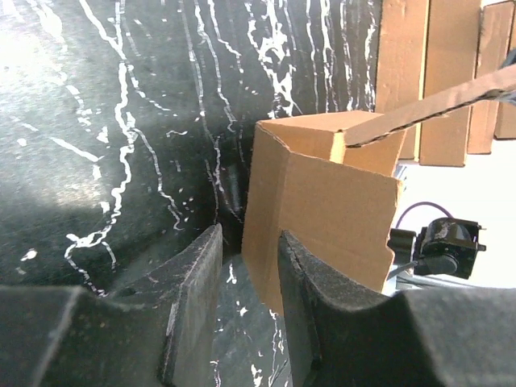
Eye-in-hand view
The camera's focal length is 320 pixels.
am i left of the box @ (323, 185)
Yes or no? yes
